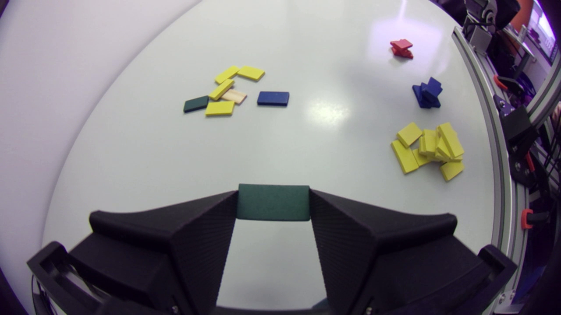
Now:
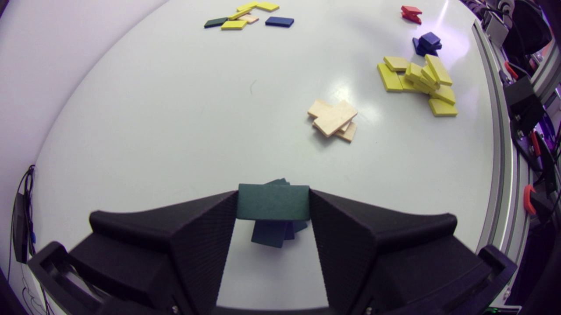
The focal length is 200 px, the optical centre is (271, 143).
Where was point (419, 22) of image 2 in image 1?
[411, 57]
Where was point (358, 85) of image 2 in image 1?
[378, 176]
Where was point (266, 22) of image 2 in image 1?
[258, 102]
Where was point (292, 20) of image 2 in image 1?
[287, 94]
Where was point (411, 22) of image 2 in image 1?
[403, 58]
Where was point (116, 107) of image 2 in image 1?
hidden
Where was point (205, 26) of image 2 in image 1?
[185, 110]
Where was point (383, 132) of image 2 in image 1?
hidden
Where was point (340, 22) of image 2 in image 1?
[338, 84]
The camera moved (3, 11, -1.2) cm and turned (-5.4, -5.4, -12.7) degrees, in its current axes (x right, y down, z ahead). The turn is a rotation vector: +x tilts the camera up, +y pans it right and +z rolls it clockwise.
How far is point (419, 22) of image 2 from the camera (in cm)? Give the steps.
In image 1: (411, 57)
Lens distortion: too large to triangulate
Depth by eye ≈ 24.8 cm
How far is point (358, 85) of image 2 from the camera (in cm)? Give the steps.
In image 1: (378, 176)
Lens distortion: too large to triangulate
Depth by eye ≈ 20.0 cm
